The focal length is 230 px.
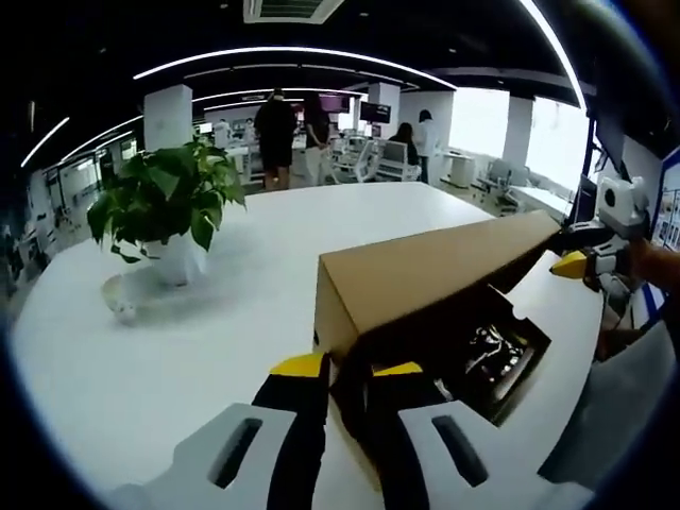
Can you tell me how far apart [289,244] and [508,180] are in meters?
4.505

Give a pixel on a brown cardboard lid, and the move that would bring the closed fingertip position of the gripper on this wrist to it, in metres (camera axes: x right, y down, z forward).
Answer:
(436, 281), offset (0.042, -0.038, -0.029)

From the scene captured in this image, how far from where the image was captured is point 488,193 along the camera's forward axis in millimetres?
3970

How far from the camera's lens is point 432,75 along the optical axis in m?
3.981

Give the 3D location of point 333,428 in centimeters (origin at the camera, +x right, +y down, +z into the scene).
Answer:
(-1.8, 21.2, 21.2)

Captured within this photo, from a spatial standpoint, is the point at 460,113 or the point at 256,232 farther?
the point at 460,113

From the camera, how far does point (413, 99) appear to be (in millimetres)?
5547

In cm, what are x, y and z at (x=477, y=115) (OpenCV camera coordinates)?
(318.5, -339.1, 407.5)

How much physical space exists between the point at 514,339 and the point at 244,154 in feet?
10.710

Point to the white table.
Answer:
(159,361)

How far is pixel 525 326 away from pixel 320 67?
611.9 centimetres

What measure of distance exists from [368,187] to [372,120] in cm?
316.0

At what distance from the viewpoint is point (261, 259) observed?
510 millimetres

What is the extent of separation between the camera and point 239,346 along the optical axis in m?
0.304

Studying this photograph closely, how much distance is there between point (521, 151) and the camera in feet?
11.207

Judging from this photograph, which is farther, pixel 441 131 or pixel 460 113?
pixel 441 131

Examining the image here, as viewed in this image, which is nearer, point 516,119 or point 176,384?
point 176,384

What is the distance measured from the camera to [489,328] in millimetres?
270

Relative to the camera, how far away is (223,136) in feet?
13.617

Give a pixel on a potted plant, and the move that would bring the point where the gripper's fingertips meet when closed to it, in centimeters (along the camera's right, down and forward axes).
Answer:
(171,206), offset (-30.0, -13.1, 16.9)
